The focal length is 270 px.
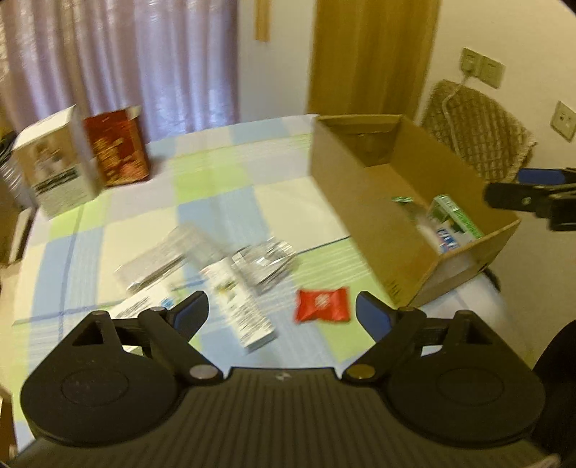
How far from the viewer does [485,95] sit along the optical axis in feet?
1.896

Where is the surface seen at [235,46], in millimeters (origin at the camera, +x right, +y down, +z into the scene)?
(-262, -979, 1180)

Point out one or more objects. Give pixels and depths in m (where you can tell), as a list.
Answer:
- dark red box (119,148): 0.428 m
- white carton (239,306): 0.308 m
- open cardboard box (364,202): 0.357 m
- red sachet (322,305): 0.324 m
- clear bag (162,259)
- foil pack (265,265): 0.352 m

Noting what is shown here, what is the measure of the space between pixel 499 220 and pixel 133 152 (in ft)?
2.146

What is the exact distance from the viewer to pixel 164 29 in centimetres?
96.7

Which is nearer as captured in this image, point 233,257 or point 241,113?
point 233,257

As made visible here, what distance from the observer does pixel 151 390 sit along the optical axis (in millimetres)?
49

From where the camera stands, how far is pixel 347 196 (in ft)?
1.307

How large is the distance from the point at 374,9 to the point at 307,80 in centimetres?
31.8

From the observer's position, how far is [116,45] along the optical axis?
0.903 metres

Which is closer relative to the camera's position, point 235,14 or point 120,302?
point 120,302

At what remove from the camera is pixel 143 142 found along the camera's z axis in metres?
0.467

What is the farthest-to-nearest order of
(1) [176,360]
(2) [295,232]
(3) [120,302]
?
(2) [295,232], (3) [120,302], (1) [176,360]

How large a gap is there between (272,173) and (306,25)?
1.544 ft

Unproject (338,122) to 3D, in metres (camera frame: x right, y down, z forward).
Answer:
(0.099, -0.198, 0.462)

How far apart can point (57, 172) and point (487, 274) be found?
834 mm

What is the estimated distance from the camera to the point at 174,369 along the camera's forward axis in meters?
0.061

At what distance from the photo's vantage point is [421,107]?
2.878 feet
